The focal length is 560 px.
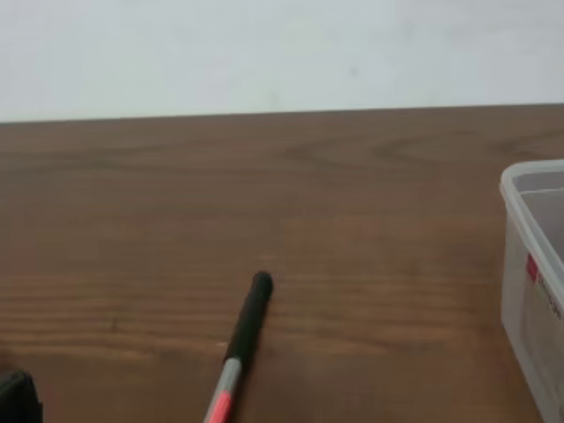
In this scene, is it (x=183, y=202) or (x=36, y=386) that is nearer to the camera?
(x=36, y=386)

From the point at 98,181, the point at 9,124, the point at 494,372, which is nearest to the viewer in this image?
the point at 494,372

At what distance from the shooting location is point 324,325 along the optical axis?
34.6cm

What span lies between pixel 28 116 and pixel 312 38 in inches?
12.80

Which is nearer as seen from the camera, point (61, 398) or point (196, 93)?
point (61, 398)

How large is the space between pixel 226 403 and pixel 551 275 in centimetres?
16.7

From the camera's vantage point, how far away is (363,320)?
1.136 feet

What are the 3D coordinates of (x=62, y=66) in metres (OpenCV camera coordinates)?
(-0.226, -0.152, 0.603)

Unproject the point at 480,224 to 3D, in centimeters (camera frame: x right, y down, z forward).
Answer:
(15.3, 1.0, 41.5)

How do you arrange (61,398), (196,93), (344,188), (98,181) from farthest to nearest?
(196,93)
(98,181)
(344,188)
(61,398)

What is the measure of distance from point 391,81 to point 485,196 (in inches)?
7.30

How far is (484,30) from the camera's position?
1.744 ft

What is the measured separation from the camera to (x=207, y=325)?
358 mm

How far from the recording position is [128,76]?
1.976 ft

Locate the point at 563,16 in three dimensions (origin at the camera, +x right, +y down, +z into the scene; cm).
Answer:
(27.6, -19.2, 51.5)

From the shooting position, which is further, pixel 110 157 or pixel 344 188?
pixel 110 157

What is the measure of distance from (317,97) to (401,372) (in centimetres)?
35.3

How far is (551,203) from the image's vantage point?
0.993 ft

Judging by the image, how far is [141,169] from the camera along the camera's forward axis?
53.7cm

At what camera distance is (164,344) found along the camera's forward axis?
13.70 inches

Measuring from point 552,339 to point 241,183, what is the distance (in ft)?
1.036

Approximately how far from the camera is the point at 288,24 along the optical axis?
1.810 ft

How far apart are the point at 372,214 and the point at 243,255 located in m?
0.107
